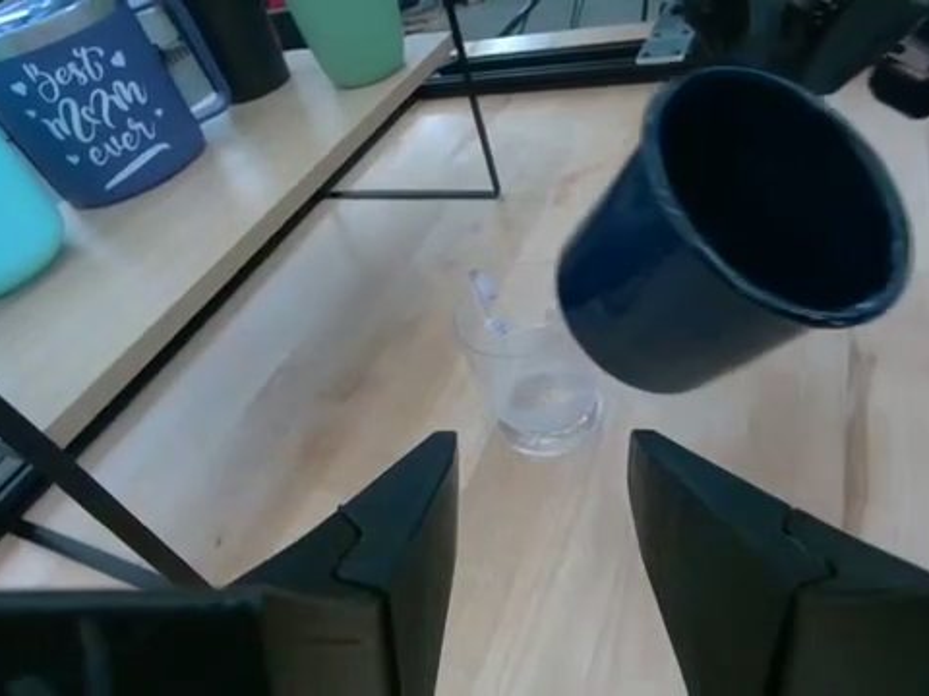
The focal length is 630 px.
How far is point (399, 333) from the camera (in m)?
0.47
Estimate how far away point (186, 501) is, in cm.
39.4
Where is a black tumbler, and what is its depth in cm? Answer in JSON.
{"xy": [237, 37], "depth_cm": 44.7}
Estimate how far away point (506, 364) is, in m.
0.39
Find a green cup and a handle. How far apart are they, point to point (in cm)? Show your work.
Green cup: at (353, 28), depth ~ 40.4 cm
Handle: at (215, 109), depth ~ 43.7 cm
Gap across the image ~ 11.1 cm
Depth gap = 43.7 - 40.4 = 3.3 cm
Distance = sqrt(gap across the image**2 + depth gap**2) = sqrt(11.1**2 + 3.3**2) = 11.6 cm
